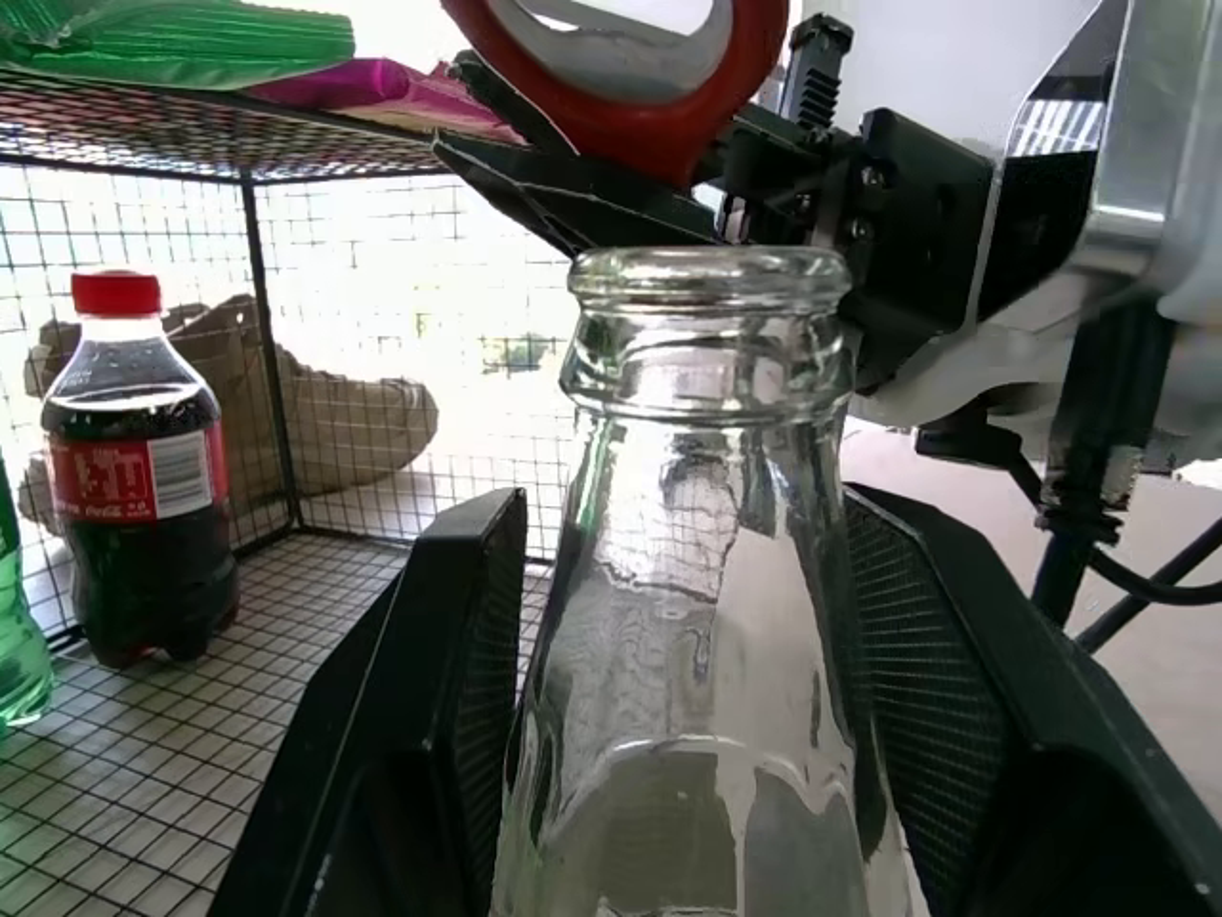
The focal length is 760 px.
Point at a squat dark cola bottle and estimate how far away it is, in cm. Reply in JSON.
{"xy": [128, 411], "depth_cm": 28.7}
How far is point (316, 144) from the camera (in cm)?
29.1
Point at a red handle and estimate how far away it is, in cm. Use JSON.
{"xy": [659, 153], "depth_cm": 11.1}
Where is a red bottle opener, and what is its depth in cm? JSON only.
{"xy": [596, 81], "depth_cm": 10.4}
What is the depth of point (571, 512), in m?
0.08
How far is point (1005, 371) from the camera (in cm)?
13.8
